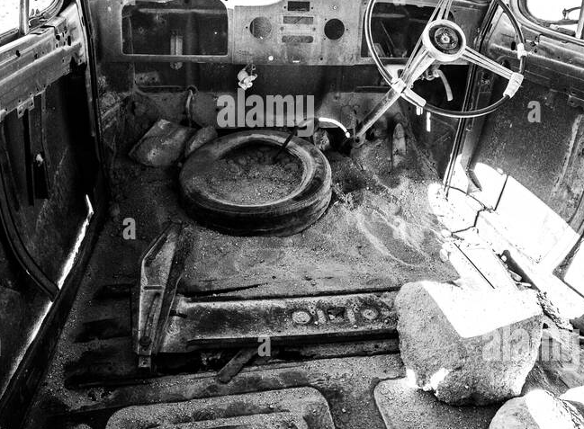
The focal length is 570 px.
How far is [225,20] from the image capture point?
3.64 m

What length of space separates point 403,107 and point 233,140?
1.29m

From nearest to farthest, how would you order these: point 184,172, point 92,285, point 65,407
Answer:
1. point 65,407
2. point 92,285
3. point 184,172

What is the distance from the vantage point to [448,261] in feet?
10.4

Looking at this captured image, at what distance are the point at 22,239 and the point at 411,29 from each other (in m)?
2.84

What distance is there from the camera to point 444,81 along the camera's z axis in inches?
137

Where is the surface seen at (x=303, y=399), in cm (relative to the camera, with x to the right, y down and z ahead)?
(4, 69, 226)

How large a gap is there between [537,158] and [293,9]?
173cm

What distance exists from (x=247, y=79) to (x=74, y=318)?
6.36ft

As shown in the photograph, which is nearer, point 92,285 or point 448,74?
point 92,285

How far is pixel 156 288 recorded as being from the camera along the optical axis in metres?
2.57

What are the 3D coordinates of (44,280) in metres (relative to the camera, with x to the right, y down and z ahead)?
(-1.06, 0.27, 2.44)

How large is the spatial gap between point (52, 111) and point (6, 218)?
0.80 metres

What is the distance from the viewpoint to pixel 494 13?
11.4 ft

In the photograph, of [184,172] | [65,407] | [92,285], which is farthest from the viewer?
[184,172]

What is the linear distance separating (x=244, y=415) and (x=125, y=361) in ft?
1.81

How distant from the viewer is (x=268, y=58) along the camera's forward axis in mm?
3731

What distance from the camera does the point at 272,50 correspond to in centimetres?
371

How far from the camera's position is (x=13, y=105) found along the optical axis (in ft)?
7.01

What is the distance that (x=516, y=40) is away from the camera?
10.6ft

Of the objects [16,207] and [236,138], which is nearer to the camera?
[16,207]

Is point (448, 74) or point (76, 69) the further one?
point (448, 74)

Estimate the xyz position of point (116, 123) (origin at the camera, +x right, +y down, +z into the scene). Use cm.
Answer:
(-116, -60, 368)
